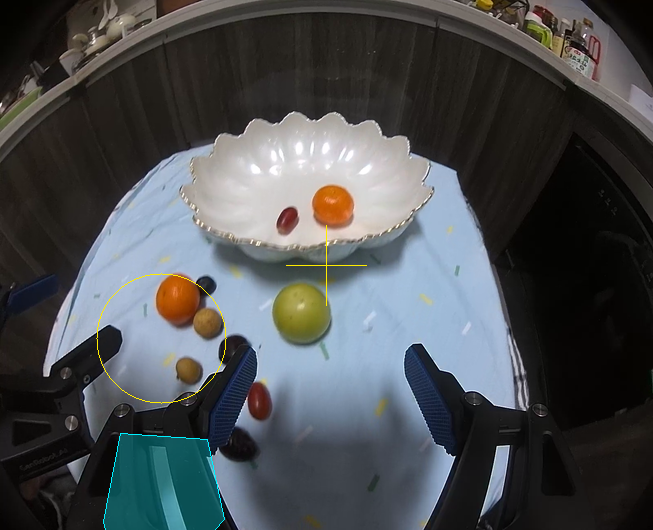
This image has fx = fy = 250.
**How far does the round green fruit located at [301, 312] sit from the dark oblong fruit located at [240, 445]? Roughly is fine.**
Best guess: 11 centimetres.

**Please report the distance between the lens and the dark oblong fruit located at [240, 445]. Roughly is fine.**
14 centimetres from the camera.

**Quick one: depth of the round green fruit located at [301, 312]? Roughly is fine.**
The camera is 18 centimetres from the round green fruit located at [301, 312].

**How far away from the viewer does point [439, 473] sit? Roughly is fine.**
Looks like 14 centimetres.

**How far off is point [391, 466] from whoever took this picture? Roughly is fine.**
Point [391, 466] sits about 15 centimetres away.

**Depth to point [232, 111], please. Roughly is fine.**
Maybe 47 centimetres.

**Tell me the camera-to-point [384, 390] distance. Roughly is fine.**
It's about 19 centimetres away.

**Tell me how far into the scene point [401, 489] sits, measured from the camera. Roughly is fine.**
Maybe 14 centimetres.

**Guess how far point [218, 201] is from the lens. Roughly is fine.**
It's 27 centimetres away.

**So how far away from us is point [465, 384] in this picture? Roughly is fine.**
Approximately 18 centimetres.

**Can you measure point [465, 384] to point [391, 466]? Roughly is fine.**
About 9 centimetres.

